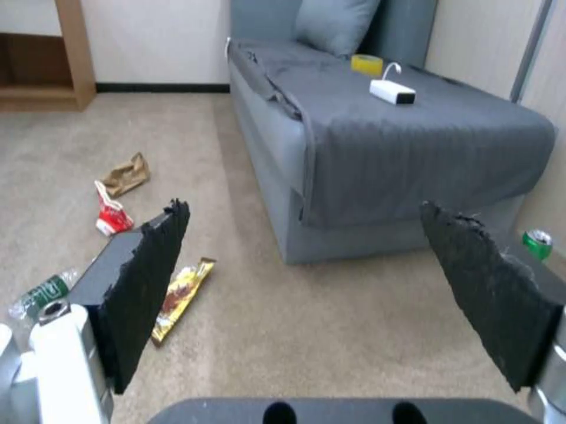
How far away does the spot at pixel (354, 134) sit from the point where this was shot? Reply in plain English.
About 61.2 centimetres.
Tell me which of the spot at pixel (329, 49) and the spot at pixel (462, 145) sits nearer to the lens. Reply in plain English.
I'd say the spot at pixel (462, 145).
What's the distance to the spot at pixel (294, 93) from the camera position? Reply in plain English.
74.3 centimetres.
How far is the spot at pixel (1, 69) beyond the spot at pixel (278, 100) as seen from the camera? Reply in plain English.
Approximately 79.3 centimetres.
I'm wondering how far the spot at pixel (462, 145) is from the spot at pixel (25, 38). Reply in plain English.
About 215.9 centimetres, straight-line.
